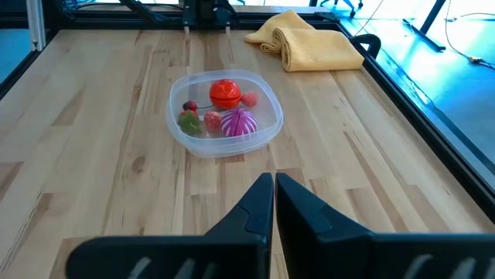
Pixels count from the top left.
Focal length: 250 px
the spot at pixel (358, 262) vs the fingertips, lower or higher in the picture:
lower
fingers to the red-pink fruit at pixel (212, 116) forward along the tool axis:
29.1 centimeters
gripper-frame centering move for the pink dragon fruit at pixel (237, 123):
left by 3.3 centimeters, down by 5.3 centimeters
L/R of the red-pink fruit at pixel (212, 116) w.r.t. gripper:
left
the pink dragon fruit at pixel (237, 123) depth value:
37.8 centimeters
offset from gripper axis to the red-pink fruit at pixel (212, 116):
left by 7.4 centimeters, down by 4.8 centimeters
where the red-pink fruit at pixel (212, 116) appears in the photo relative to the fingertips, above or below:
above
